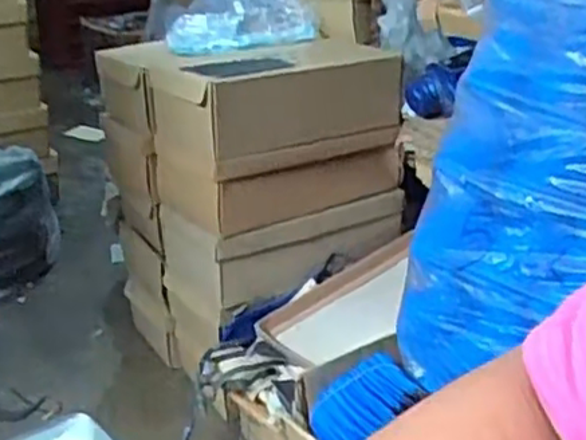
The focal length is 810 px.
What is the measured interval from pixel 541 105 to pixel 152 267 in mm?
720

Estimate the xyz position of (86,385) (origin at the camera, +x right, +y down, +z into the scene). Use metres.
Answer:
(-0.316, 0.253, 1.230)

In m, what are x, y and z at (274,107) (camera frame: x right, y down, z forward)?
(-0.024, -0.143, 1.032)

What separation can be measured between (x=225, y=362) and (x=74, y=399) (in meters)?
0.286

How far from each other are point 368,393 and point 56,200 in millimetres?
1199

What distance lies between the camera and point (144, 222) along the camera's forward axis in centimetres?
124.9

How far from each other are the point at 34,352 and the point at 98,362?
109mm

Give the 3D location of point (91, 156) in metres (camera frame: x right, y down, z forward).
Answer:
(-0.558, -0.177, 2.229)

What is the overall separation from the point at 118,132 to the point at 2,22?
611 millimetres

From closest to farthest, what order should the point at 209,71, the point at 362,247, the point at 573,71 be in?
the point at 573,71, the point at 209,71, the point at 362,247

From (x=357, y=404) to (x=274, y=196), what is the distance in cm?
34.2

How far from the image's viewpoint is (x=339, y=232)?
117.2cm

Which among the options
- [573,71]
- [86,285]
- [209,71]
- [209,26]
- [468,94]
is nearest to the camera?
[573,71]

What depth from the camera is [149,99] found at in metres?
1.117

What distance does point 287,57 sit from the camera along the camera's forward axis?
1.168 metres

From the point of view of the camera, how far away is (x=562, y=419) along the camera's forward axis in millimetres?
274

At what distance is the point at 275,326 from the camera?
1.082 m

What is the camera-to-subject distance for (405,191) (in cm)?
122.1

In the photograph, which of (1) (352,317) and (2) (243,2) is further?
(2) (243,2)

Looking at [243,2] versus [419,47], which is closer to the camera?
[419,47]

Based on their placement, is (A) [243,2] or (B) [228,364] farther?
(A) [243,2]

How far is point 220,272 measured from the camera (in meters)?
1.077

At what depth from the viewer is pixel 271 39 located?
1.274 m
